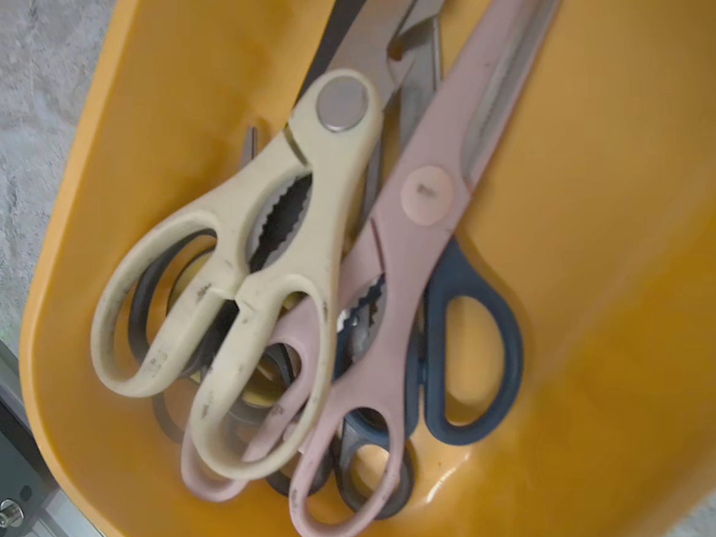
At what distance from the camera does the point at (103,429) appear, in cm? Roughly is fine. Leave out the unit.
14
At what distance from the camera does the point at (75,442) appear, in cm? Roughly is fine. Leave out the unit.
13
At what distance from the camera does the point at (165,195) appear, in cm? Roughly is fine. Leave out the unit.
14
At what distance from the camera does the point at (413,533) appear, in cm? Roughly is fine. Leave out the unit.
16
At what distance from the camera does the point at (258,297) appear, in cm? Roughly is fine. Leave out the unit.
13
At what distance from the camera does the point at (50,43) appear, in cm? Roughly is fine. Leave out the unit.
19
